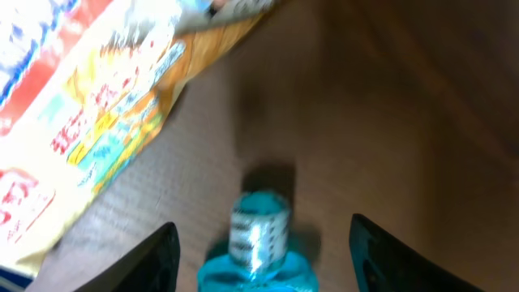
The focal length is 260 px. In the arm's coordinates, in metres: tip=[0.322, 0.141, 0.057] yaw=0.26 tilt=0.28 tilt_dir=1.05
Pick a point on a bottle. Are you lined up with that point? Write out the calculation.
Bottle: at (260, 268)
Spot straight below the gripper: (234, 177)
Gap right in the image ≈ 0.009 m
Gap up in the image ≈ -0.037 m
Image right, in the arm's axes = (cos(yaw), sin(yaw)) = (cos(0.26), sin(0.26)) = (0.966, 0.257)
Image up, in the arm's axes = (-sin(yaw), cos(yaw)) = (-0.257, 0.966)
Move = gap right * image right + gap up * image up = 0.009 * (0.966, 0.257) + (-0.037) * (-0.257, 0.966) = (0.018, -0.033) m
Goal = tip + move = (0.322, 0.141) + (0.018, -0.033) = (0.340, 0.108) m
Length of the move = sqrt(0.018^2 + (-0.033)^2) = 0.038 m
Lined up (within 0.02 m)? 0.038 >= 0.02, so no
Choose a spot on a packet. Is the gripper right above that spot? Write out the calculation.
Packet: at (100, 60)
Spot straight below the gripper: (234, 177)
Gap right in the image ≈ -0.053 m
Gap up in the image ≈ 0.063 m
Image right, in the arm's axes = (cos(yaw), sin(yaw)) = (cos(0.26), sin(0.26)) = (0.966, 0.257)
Image up, in the arm's axes = (-sin(yaw), cos(yaw)) = (-0.257, 0.966)
Move = gap right * image right + gap up * image up = -0.053 * (0.966, 0.257) + 0.063 * (-0.257, 0.966) = (-0.067, 0.047) m
Goal = tip + move = (0.322, 0.141) + (-0.067, 0.047) = (0.255, 0.188) m
Length of the move = sqrt((-0.067)^2 + 0.047^2) = 0.082 m
Lined up (within 0.02 m)? 0.082 >= 0.02, so no
